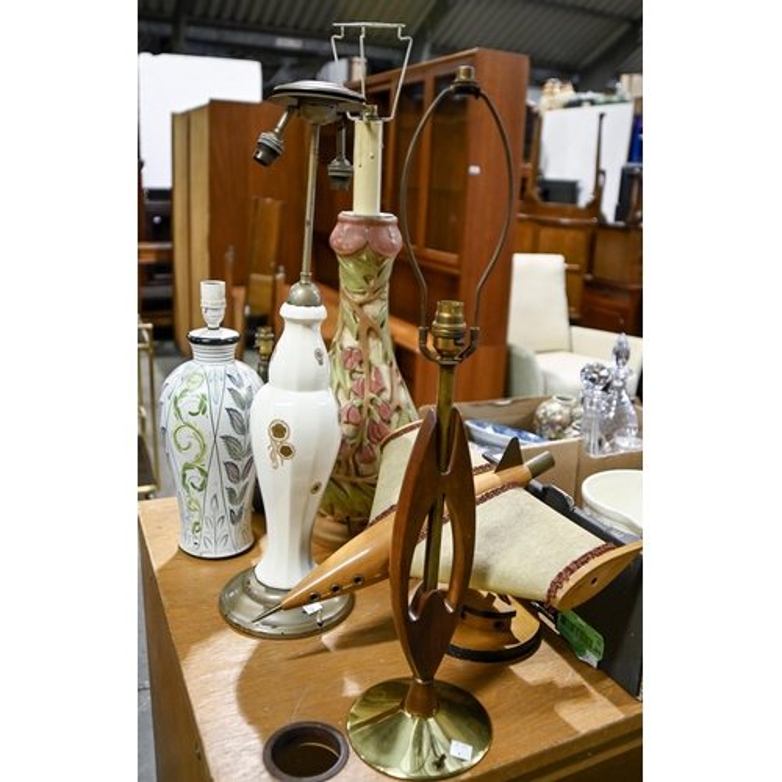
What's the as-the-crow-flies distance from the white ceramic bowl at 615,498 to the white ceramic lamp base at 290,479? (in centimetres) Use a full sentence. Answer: In the real scene, the white ceramic bowl at 615,498 and the white ceramic lamp base at 290,479 are separated by 52.3 centimetres, point to point.
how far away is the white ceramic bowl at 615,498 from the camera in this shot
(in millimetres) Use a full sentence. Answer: The range from the camera to the white ceramic bowl at 615,498 is 1607 millimetres.
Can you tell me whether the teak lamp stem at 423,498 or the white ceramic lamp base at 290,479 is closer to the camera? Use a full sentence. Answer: Out of the teak lamp stem at 423,498 and the white ceramic lamp base at 290,479, closest to the camera is the teak lamp stem.
